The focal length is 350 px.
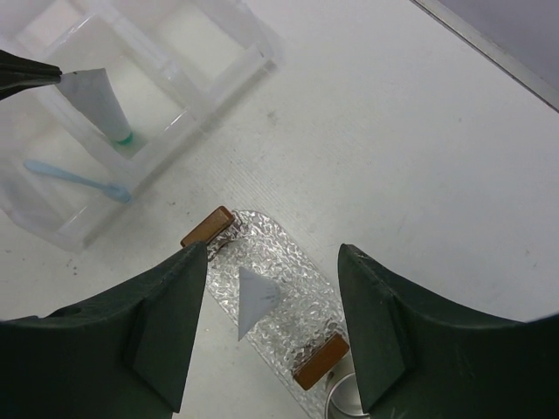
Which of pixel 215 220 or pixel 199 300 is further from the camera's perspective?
pixel 215 220

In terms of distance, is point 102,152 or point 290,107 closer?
point 102,152

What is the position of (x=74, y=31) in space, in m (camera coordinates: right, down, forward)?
(-0.244, -0.212, 0.408)

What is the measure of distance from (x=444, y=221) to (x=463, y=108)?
152 mm

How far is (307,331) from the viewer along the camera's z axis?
1.312 ft

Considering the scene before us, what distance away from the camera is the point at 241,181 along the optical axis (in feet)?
1.461

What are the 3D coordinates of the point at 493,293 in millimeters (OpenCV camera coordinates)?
(251, 100, 397)

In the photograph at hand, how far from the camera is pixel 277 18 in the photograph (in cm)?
48.8

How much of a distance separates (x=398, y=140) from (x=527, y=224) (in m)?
0.183

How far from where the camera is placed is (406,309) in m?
0.077

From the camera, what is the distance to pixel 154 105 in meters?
0.472

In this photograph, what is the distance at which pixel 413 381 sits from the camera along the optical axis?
71 mm

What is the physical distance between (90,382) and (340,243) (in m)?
0.377

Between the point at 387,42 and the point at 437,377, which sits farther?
the point at 387,42

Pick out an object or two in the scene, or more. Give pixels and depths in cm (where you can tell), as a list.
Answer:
- bumpy clear oval tray (301, 284)
- light-blue toothbrush (79, 179): 45.7 cm

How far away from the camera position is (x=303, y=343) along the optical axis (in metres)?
0.397

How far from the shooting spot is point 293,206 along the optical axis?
1.424ft

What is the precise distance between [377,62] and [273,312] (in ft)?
1.167
